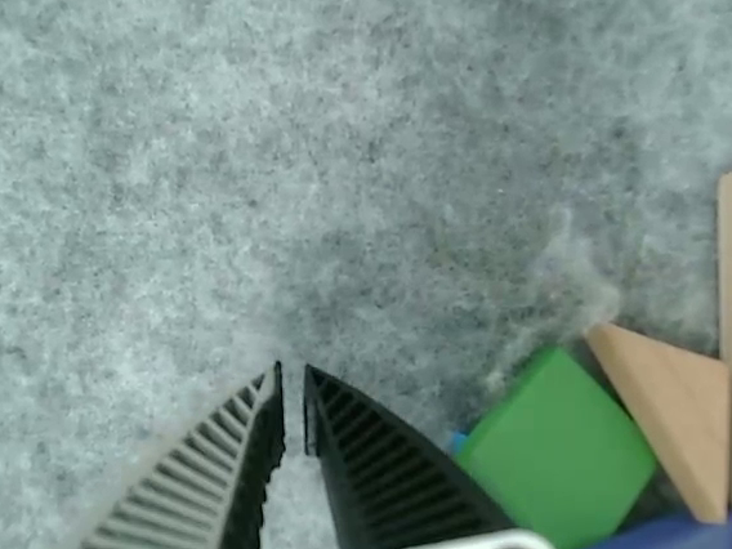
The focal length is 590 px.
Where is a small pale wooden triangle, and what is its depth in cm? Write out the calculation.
Pixel: (673, 389)
Opposite edges: (644, 433), (727, 381)
Span in pixels = √((727 − 644)² + (433 − 381)²) = 98 px
Actual span ≈ 1.9 cm
Distance from the camera = focal length × actual span ÷ span in pixels = 590 × 1.9 ÷ 98 = 11.4 cm
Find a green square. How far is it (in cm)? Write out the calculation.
Pixel: (558, 454)
Opposite edges: (503, 402), (623, 516)
Span in pixels = √((623 − 503)² + (516 − 402)²) = 166 px
Actual span ≈ 3.3 cm
Distance from the camera = focal length × actual span ÷ span in pixels = 590 × 3.3 ÷ 166 = 11.7 cm
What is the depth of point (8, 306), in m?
0.128
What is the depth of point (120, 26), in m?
0.127
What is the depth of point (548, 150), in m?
0.128
